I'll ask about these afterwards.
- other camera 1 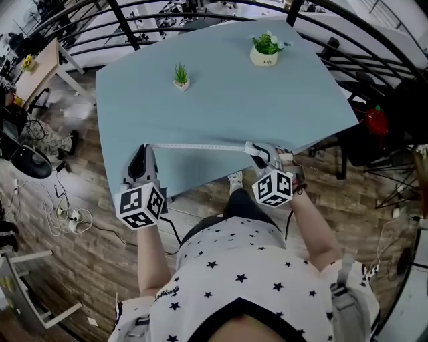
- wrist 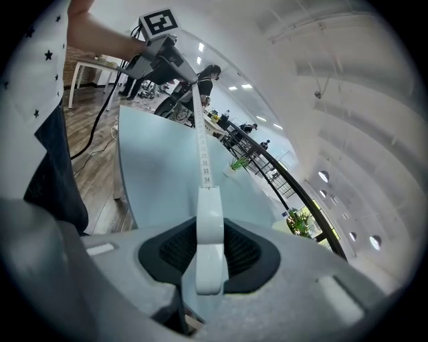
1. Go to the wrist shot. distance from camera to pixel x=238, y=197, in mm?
about 402 mm
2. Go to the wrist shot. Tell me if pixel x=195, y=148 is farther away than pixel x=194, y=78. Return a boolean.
true
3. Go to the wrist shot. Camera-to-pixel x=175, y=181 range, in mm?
about 256 mm
